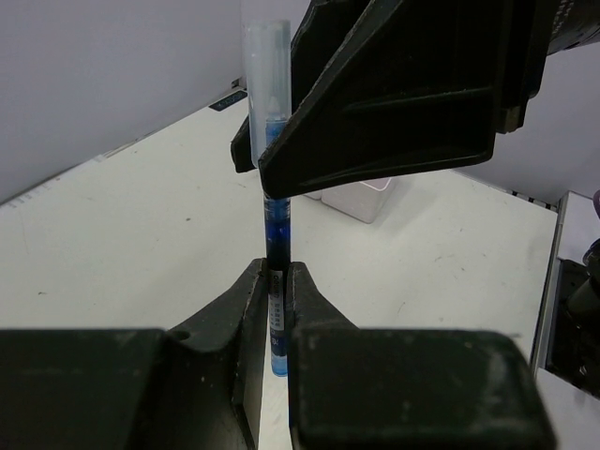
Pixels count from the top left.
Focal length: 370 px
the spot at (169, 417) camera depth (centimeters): 4.1
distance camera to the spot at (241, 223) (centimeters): 55.4
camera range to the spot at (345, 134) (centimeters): 11.9
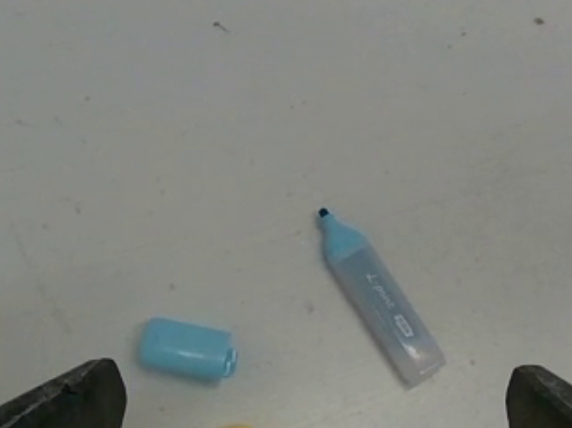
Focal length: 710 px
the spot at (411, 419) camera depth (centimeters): 33.8
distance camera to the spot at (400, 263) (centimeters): 37.5
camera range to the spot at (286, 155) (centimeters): 39.8
